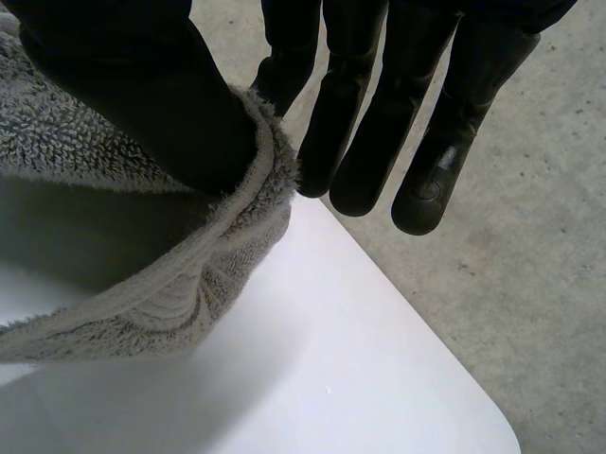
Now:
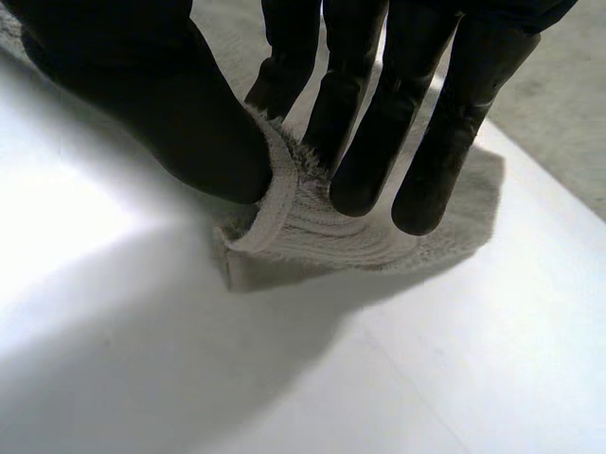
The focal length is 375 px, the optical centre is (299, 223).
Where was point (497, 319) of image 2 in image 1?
[262, 420]
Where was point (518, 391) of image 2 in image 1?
out of view
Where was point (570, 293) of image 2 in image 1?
[359, 386]
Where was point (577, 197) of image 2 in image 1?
[397, 288]
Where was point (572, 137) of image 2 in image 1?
[393, 236]
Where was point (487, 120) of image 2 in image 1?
[328, 211]
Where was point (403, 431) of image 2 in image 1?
out of view
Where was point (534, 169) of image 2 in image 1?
[362, 261]
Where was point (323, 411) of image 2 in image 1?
out of view
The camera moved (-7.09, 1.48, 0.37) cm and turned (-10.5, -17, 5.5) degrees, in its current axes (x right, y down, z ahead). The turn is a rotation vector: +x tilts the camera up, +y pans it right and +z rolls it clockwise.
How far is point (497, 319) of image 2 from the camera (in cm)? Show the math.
In image 1: (262, 420)
Lens distortion: small
Corrected for the turn = (262, 420) rotated by (10.5, 17, -5.5) degrees = (388, 339)
Shift in x = 388 − 497 = -109 px
Pixels from centre = 388 − 299 = 89 px
Depth = (focal length × move right − pixels from centre × move ahead) ÷ shift = (375 × (-7.09) − 89 × 0.37) ÷ (-109) = (-2658.75 − 32.93) ÷ (-109) = -2691.68 ÷ (-109) = 24.7 cm
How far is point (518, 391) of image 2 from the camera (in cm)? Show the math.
In image 1: out of view, so can't triangulate
Estimated depth ≈ 20.8 cm
